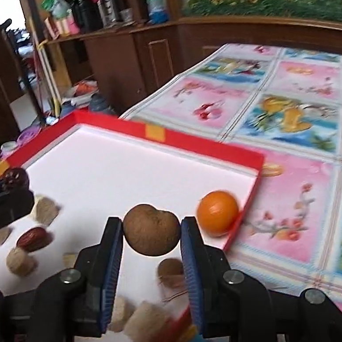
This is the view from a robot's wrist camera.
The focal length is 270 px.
<question>To grasp the round brown fruit @ (151, 230), what opening width is needed? Give it in cm. Just the number.</question>
<answer>2.5</answer>
<question>How far away from the viewer does the round brown fruit @ (151, 230) sit? Give it in cm. Just the number.</question>
<answer>10.9</answer>
